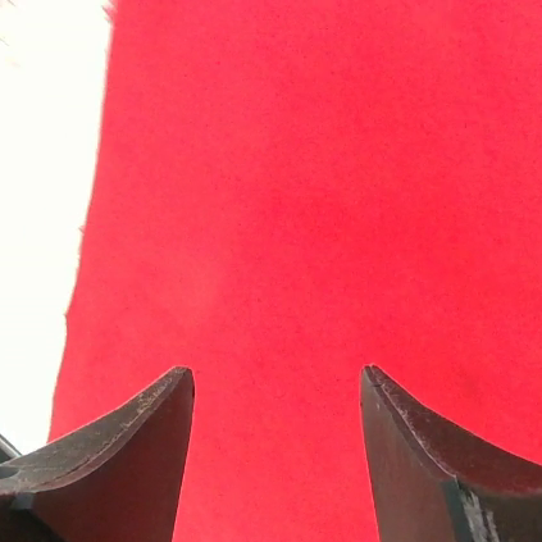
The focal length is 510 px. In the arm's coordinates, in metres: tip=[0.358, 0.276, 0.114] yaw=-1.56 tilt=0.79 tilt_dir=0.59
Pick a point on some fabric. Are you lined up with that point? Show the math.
Fabric: at (443, 192)
Going straight down, the gripper lands at: (381, 311)
Error right in the image ≈ 0.026 m
Error up in the image ≈ 0.052 m
Image right, in the arm's axes = (cos(yaw), sin(yaw)) = (cos(-1.56), sin(-1.56)) = (0.011, -1.000)
Image up, in the arm's axes = (-sin(yaw), cos(yaw)) = (1.000, 0.011)
Move = error right · image right + error up · image up = 0.026 · (0.011, -1.000) + 0.052 · (1.000, 0.011) = (0.052, -0.025) m
New position = tip + move = (0.358, 0.276) + (0.052, -0.025) = (0.410, 0.251) m
Length of the move = √(0.052² + (-0.025)²) = 0.058 m
Lined up (within 0.02 m)? 0.058 ≥ 0.02, so no
